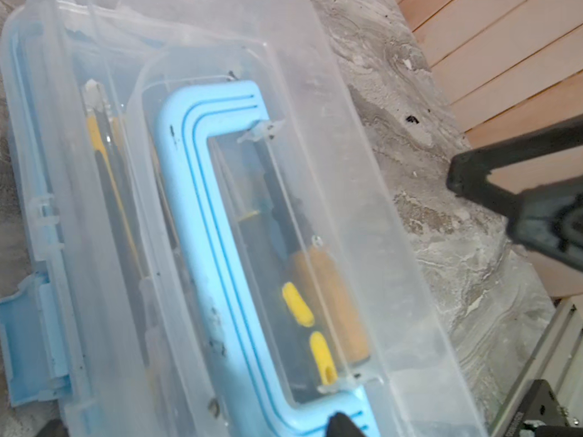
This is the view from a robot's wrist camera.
### Need depth of point <165, 174> from the camera. Report lengths in centimeters. Just the number.
13.2

### How far from the camera would you say point <503, 71> is (centimeters)? Just the number.
68.6

### Say how far point <448, 32> is from point <551, 75>. Report lengths in centimeters. Just the number.
15.8

### What margin of depth does point <448, 32> have over point <449, 220> (centimeters)? Just the number.
18.4

### Is point <551, 75> nearer than 160 cm to the camera or not? (yes/no)
yes

### Which one's further back, point <4, 136> or point <50, 280>?
point <4, 136>

